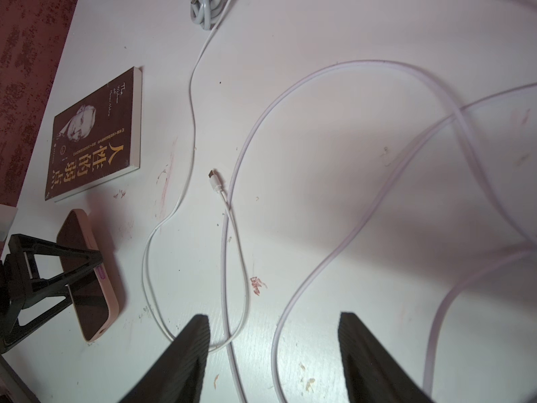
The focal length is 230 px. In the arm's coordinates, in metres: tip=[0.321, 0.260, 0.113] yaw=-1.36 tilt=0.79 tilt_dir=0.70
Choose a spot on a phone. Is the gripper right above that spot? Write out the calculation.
Phone: at (94, 298)
Spot straight below the gripper: (325, 292)
Offset right in the picture ~ -0.274 m
Offset up in the picture ~ -0.023 m
Picture right, in the arm's axes = (cos(yaw), sin(yaw)) = (cos(-1.36), sin(-1.36)) = (0.209, -0.978)
Picture up, in the arm's axes = (-sin(yaw), cos(yaw)) = (0.978, 0.209)
Move = offset right * picture right + offset up * picture up = -0.274 * (0.209, -0.978) + (-0.023) * (0.978, 0.209) = (-0.080, 0.263) m
New position = tip + move = (0.321, 0.260) + (-0.080, 0.263) = (0.241, 0.523) m
Length of the move = sqrt((-0.080)**2 + 0.263**2) = 0.275 m
Lined up (within 0.02 m)? 0.275 >= 0.02, so no
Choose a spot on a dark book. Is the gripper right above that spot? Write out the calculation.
Dark book: at (96, 129)
Spot straight below the gripper: (325, 292)
Offset right in the picture ~ -0.333 m
Offset up in the picture ~ 0.198 m
Picture right, in the arm's axes = (cos(yaw), sin(yaw)) = (cos(-1.36), sin(-1.36)) = (0.209, -0.978)
Picture up, in the arm's axes = (-sin(yaw), cos(yaw)) = (0.978, 0.209)
Move = offset right * picture right + offset up * picture up = -0.333 * (0.209, -0.978) + 0.198 * (0.978, 0.209) = (0.124, 0.367) m
New position = tip + move = (0.321, 0.260) + (0.124, 0.367) = (0.445, 0.627) m
Length of the move = sqrt(0.124**2 + 0.367**2) = 0.387 m
Lined up (within 0.02 m)? 0.387 >= 0.02, so no
